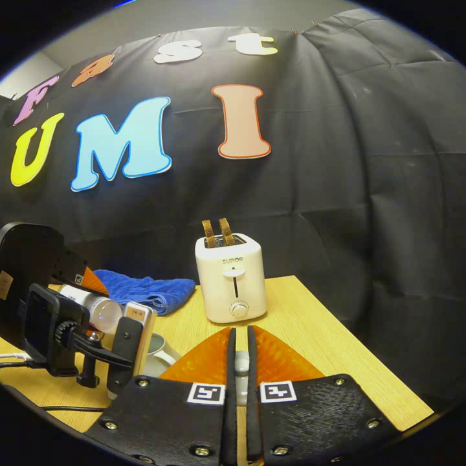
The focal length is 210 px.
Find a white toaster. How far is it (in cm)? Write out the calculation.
Pixel: (230, 264)
Endpoints: (200, 282), (264, 273)
Size in the image = √((264 - 200)² + (282 - 273)²) = 65 px
True size ≈ 11.5 cm
Distance from the camera = focal length · true size / size in the image = 210 · 11.5 / 65 = 37.2 cm
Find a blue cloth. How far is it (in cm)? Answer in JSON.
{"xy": [164, 295], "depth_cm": 42.1}
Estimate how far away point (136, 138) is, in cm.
48.6
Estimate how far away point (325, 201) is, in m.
0.55
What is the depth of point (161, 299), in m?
0.41
